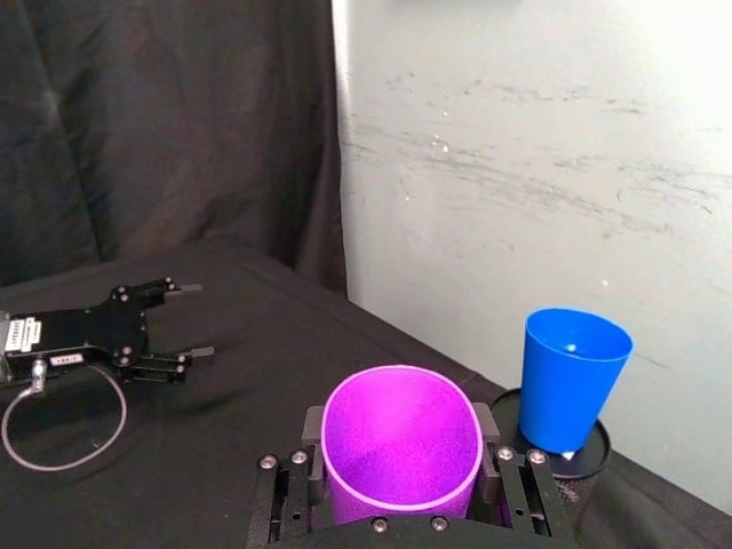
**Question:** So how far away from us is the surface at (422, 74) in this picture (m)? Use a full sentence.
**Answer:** The estimated depth of the surface at (422, 74) from the camera is 0.794 meters.

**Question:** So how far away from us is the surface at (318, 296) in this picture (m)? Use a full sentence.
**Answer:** The estimated depth of the surface at (318, 296) from the camera is 0.676 meters.

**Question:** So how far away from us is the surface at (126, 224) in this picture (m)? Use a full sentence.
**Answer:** The estimated depth of the surface at (126, 224) from the camera is 0.798 meters.

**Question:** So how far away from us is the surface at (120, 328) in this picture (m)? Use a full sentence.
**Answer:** The estimated depth of the surface at (120, 328) from the camera is 0.378 meters.

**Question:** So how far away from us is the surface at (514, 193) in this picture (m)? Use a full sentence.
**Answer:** The estimated depth of the surface at (514, 193) from the camera is 0.724 meters.

